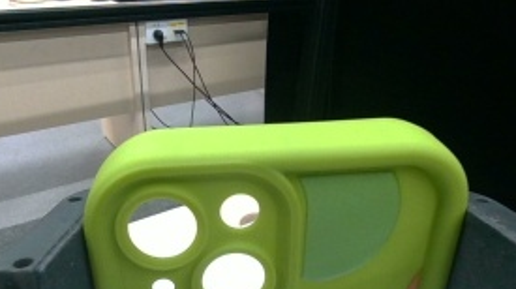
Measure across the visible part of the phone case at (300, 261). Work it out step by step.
Actual size ≈ 7.1 cm
Endpoints: (91, 261), (451, 261)
Apparent size = 451 − 91 = 360 px
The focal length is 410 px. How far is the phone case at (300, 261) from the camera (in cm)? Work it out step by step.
Depth = focal length × actual size / apparent size = 410 × 7.1 / 360 = 8.1 cm
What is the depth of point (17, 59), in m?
1.394
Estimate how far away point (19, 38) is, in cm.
136.5
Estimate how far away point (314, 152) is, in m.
0.071
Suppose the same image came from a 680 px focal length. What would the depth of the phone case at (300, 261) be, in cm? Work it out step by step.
Depth = focal length × actual size / apparent size = 680 × 7.1 / 360 = 13.4 cm
